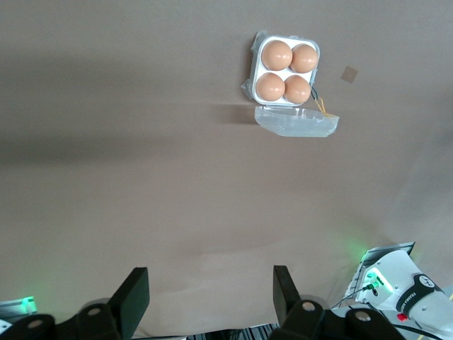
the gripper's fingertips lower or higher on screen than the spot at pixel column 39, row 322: Higher.
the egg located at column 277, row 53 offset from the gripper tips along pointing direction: 24.0 centimetres.
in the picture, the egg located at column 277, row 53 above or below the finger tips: Above.
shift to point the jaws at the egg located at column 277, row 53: 7.9 centimetres to the right; 21.0 centimetres up.
